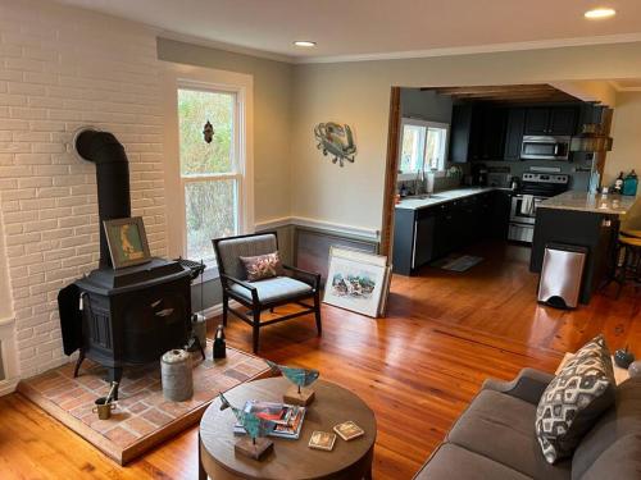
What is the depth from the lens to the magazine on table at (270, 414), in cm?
202.9
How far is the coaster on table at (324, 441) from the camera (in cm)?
189.3
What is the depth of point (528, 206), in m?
7.30
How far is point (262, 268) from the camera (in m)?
3.98
